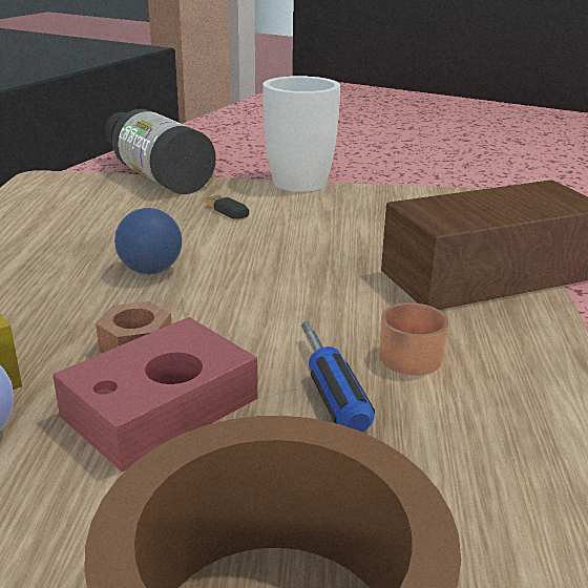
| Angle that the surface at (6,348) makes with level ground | 90 degrees |
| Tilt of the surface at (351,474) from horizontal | 90 degrees |
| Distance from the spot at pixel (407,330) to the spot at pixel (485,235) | 7.2 centimetres |
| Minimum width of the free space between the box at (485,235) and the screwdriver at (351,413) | 7.2 centimetres |
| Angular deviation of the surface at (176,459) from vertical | 90 degrees |
